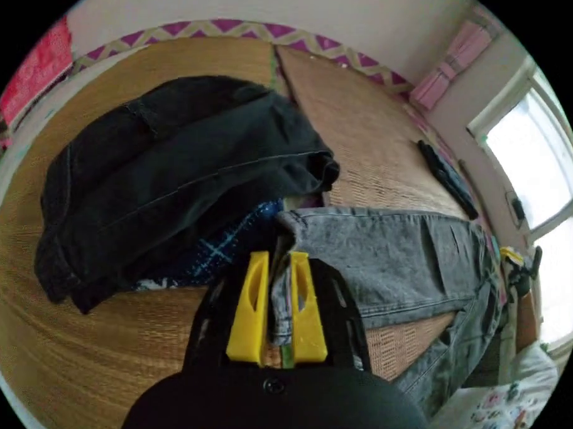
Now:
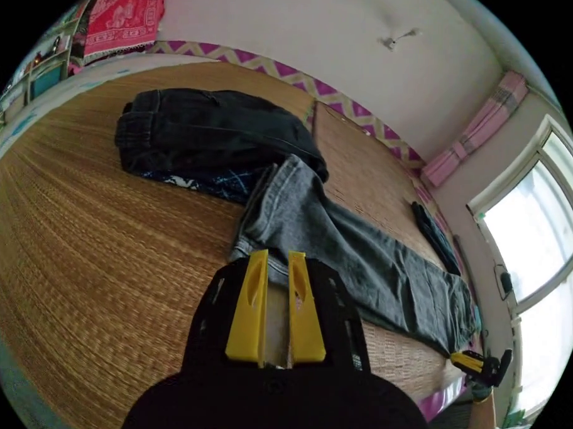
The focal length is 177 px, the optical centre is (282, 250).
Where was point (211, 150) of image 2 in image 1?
[175, 235]
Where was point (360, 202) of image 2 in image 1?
[376, 174]
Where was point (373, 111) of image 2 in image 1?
[342, 41]
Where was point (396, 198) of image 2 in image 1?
[404, 144]
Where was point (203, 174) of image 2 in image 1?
[183, 264]
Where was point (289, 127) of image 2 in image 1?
[268, 116]
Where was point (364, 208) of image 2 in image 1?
[381, 182]
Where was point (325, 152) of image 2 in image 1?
[314, 114]
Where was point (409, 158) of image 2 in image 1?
[394, 82]
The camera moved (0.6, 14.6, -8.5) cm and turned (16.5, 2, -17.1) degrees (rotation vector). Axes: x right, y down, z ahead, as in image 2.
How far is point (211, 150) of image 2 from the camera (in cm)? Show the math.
In image 1: (175, 235)
Lens distortion: too large to triangulate
Depth ≈ 22.8 cm
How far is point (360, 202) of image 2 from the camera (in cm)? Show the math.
In image 1: (376, 174)
Lens distortion: too large to triangulate
Depth ≈ 49.4 cm
